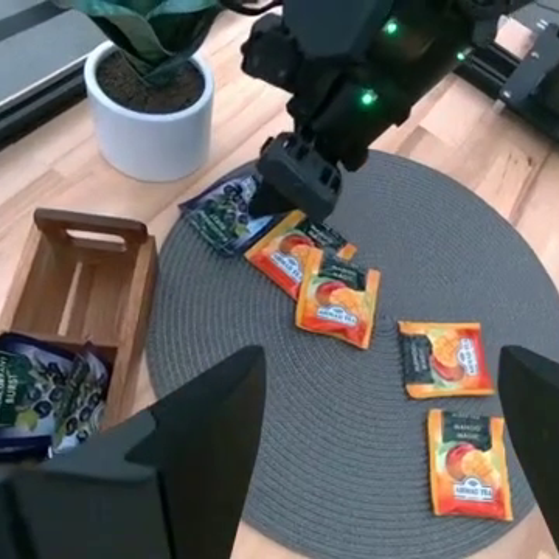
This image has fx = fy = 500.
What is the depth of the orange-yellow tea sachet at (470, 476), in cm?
36.9
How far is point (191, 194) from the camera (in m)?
0.436
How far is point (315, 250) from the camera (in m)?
0.434
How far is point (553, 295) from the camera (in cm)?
49.0
